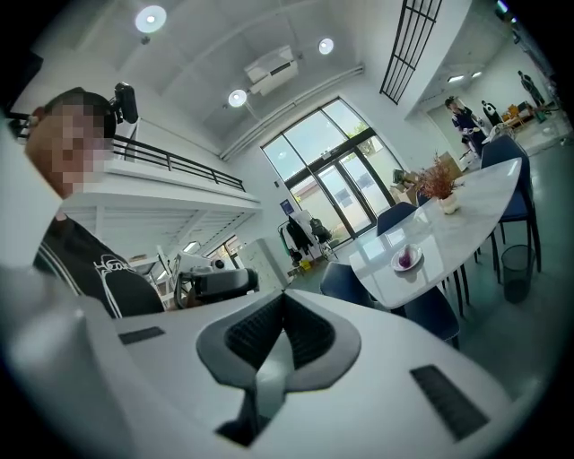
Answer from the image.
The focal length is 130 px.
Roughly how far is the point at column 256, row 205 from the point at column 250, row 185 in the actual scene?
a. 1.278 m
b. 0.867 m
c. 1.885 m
b
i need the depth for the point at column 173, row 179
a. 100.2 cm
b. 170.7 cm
b
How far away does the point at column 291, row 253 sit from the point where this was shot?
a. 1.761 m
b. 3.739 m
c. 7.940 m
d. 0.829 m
b
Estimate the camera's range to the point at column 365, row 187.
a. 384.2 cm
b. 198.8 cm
a
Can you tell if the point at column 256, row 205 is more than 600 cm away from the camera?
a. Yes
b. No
b
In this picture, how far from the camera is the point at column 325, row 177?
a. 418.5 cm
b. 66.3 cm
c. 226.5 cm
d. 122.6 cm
a
